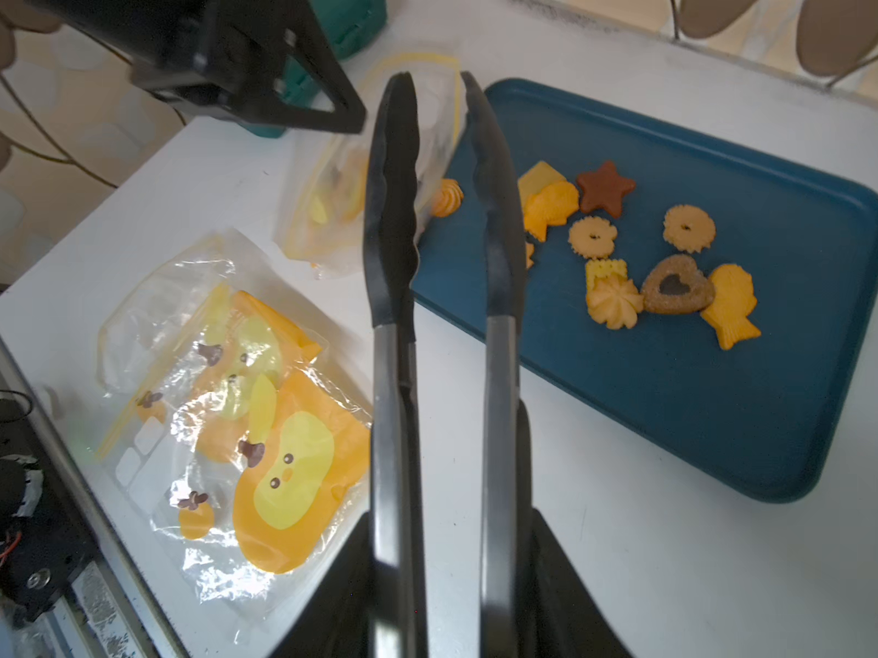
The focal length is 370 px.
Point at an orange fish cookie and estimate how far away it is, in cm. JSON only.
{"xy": [726, 313], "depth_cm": 28.7}
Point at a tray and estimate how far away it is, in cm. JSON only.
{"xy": [741, 409], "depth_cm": 27.2}
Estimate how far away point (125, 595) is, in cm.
29.6
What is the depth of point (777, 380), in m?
0.276
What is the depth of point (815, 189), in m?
0.325
